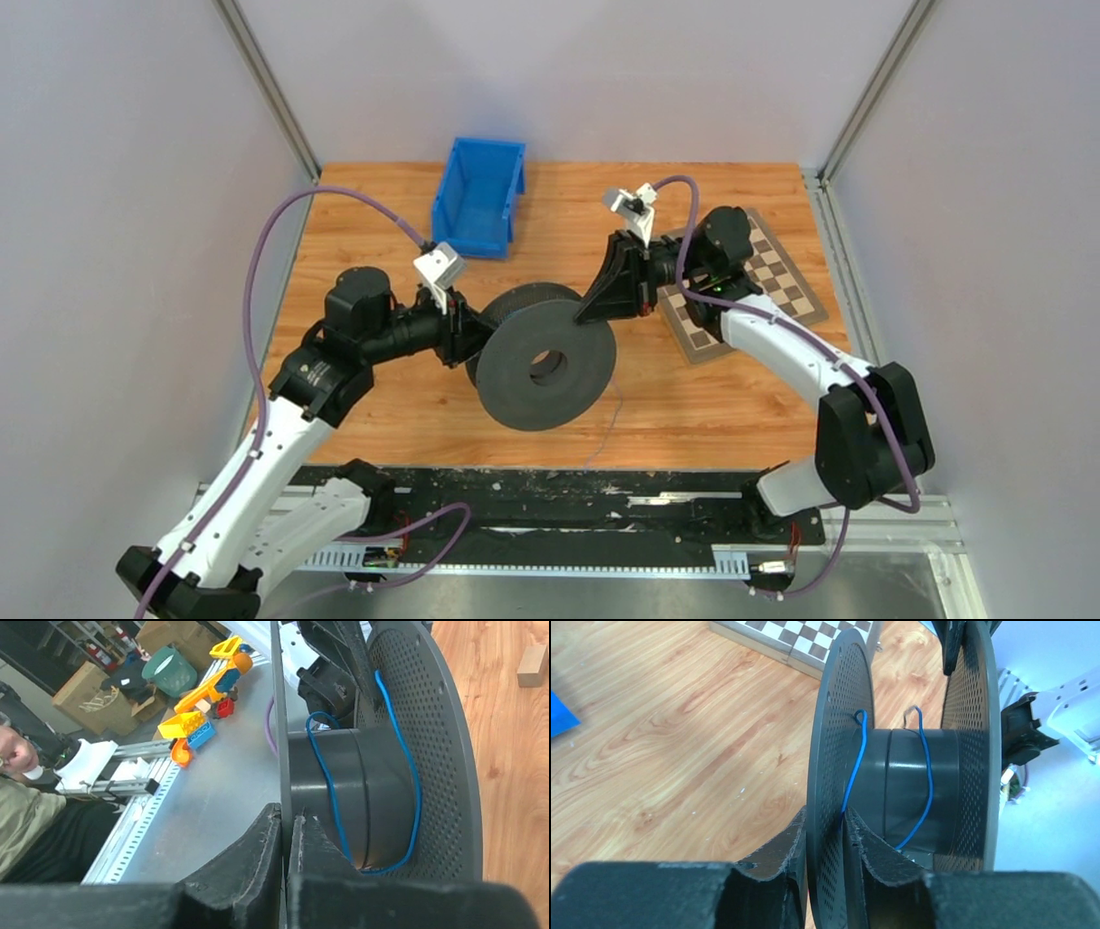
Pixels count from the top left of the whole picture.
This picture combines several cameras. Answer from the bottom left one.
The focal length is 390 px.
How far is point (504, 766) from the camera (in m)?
0.45
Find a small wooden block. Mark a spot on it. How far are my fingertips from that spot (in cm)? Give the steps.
Where the fingertips would meet: pixel (286, 813), depth ≈ 14.9 cm
Small wooden block: pixel (533, 665), depth ≈ 48.4 cm
Ahead = object depth - fingertip depth = 48.4 - 14.9 = 33.5 cm
Right of the fingertips ≈ 29.7 cm
Down from the fingertips ≈ -14.6 cm
Total distance = √(ahead² + right² + down²) = √(33.5² + 29.7² + (-14.6)²) = 47.1 cm
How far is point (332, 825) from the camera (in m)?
0.19
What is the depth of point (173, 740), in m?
0.87
